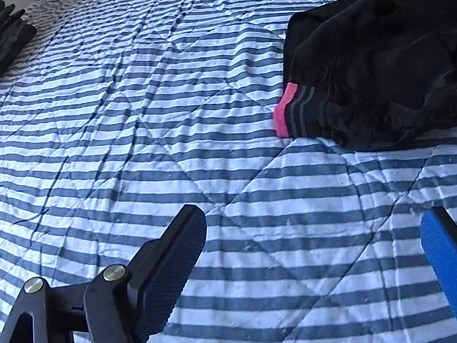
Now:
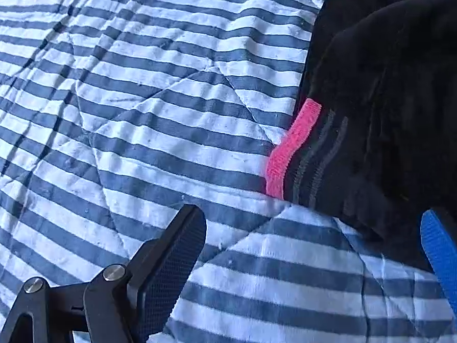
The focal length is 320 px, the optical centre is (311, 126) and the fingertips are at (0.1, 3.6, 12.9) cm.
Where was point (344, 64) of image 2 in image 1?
[305, 62]
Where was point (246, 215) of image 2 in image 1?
[269, 149]
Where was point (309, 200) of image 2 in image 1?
[302, 133]
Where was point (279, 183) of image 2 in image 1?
[284, 129]
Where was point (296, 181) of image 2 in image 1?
[293, 123]
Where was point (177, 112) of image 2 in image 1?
[214, 113]
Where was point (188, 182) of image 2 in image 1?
[231, 143]
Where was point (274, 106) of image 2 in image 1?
[271, 95]
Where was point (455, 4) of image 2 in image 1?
[367, 7]
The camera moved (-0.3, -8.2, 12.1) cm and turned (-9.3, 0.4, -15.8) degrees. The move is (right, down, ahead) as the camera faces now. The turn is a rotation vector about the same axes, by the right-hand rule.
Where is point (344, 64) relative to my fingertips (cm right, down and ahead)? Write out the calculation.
Match in image 1: (305, 62)
Lens distortion: small
Corrected for the turn = (305, 62) rotated by (9.3, -0.4, 15.8) degrees = (328, 7)
Disparity in y = 7 − 64 = -57 px
Pixels from centre = 7 − 126 = -119 px
Depth = (focal length × move down − pixels from centre × move ahead) ÷ disparity = (320 × (-8.2) − (-119) × 12.1) ÷ (-57) = (-2624 − (-1439.9)) ÷ (-57) = -1184.1 ÷ (-57) = 20.8 cm
Right of the camera = (x − centre x) × depth ÷ focal length = (344 − 311) × 20.8 ÷ 320 = 2.1 cm
Down from the camera = (y − centre y) × depth ÷ focal length = (64 − 126) × 20.8 ÷ 320 = -4.0 cm
From the fingertips = (right, down, depth) − fingertips = (2.1, -4.0, 20.8) − (0.1, 3.6, 12.9) = (2.0, -7.6, 7.9) cm
Would the fingertips close on that exact spot? no
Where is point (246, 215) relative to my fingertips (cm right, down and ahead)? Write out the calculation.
Match in image 1: (269, 149)
Lens distortion: small
Corrected for the turn = (269, 149) rotated by (9.3, -0.4, 15.8) degrees = (269, 85)
Disparity in y = 85 − 215 = -130 px
Pixels from centre = 85 − 126 = -41 px
Depth = (focal length × move down − pixels from centre × move ahead) ÷ disparity = (320 × (-8.2) − (-41) × 12.1) ÷ (-130) = (-2624 − (-496.1)) ÷ (-130) = -2127.9 ÷ (-130) = 16.4 cm
Right of the camera ≈ -3.4 cm
Down from the camera ≈ 4.7 cm
From the fingertips = (right, down, depth) − fingertips = (-3.4, 4.7, 16.4) − (0.1, 3.6, 12.9) = (-3.5, 1.1, 3.5) cm
Would the fingertips close on that exact spot? no
